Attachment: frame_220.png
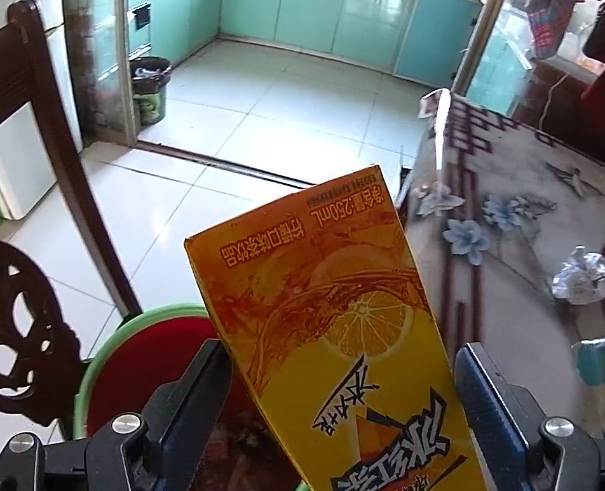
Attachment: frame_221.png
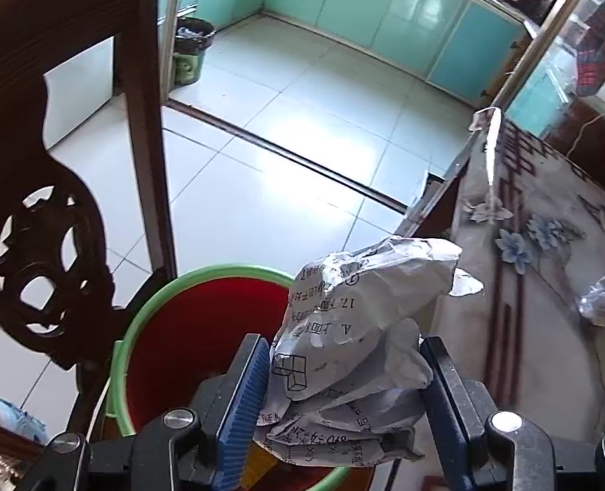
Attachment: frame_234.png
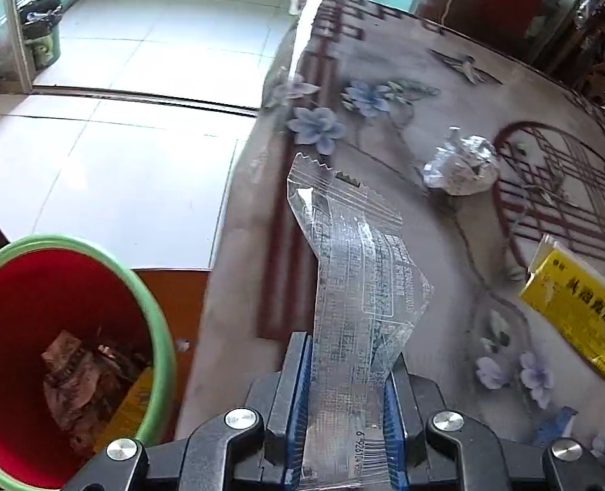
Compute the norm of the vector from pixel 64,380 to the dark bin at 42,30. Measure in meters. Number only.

1.585

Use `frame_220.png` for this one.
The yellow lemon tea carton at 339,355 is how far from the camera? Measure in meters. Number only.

0.100

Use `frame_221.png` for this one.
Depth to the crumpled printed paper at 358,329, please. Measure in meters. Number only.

0.096

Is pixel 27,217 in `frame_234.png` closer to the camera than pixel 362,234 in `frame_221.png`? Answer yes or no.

Yes.

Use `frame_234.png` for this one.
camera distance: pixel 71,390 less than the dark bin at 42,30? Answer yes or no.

Yes.

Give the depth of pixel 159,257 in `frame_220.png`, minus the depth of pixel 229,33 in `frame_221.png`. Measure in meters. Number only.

-0.923

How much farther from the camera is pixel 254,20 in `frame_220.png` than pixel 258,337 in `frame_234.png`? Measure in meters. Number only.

2.144

